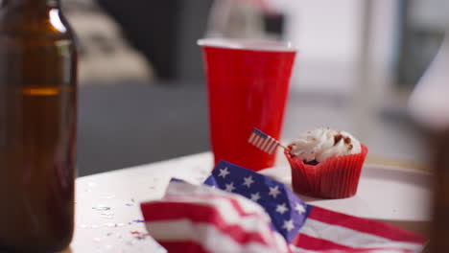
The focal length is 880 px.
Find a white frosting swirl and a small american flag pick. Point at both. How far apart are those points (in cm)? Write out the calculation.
White frosting swirl: pixel (324, 145), depth: about 78.1 cm
Small american flag pick: pixel (264, 141), depth: about 77.8 cm
Difference across the image: about 5.4 cm
Depth difference = 78.1 - 77.8 = 0.3 cm
Distance = sqrt(difference across the image^2 + depth difference^2) = sqrt(5.4^2 + 0.3^2) = 5.4 cm
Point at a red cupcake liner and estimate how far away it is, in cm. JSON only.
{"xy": [327, 175], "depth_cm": 75.4}
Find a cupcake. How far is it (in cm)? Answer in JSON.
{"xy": [326, 163], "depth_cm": 77.5}
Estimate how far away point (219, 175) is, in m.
0.697
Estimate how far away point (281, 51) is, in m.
0.827
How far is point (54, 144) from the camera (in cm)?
59.9
